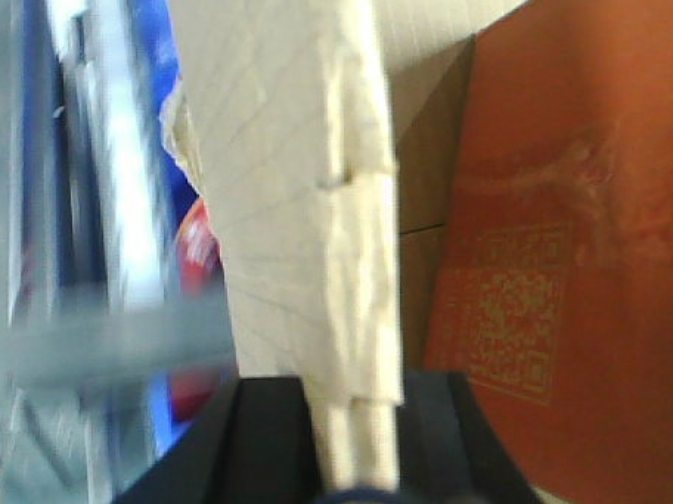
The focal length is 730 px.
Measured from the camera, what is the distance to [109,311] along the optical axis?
399 millimetres

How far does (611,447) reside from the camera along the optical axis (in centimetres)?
21.0

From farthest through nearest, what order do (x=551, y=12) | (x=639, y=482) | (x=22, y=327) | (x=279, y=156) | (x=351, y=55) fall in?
(x=22, y=327) > (x=551, y=12) > (x=639, y=482) > (x=279, y=156) > (x=351, y=55)

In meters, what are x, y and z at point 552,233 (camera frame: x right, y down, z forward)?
(0.071, -0.006, 0.239)

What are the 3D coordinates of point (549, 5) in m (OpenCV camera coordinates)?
(0.074, -0.086, 0.249)

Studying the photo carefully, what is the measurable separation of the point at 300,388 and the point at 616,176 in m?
0.158

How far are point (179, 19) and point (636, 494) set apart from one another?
17.3 centimetres

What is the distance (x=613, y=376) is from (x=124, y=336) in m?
0.269

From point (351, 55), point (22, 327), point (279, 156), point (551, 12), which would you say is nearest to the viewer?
point (351, 55)

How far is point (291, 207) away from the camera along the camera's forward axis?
100 millimetres

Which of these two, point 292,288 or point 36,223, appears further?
point 36,223

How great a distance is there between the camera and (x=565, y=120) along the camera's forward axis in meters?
0.241

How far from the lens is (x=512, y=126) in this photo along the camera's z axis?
0.260 meters

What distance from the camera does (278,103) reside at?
0.325 feet

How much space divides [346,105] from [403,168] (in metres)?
0.214

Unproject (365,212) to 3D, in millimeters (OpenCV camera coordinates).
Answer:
(3, -4, 80)

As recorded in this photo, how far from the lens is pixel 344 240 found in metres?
0.082

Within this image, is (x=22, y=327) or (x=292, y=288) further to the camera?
(x=22, y=327)

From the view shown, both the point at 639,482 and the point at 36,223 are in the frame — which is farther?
the point at 36,223

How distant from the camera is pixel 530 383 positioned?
0.790 feet

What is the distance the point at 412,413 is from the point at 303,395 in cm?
1.6

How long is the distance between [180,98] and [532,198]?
124mm

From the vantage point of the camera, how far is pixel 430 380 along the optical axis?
0.095 meters
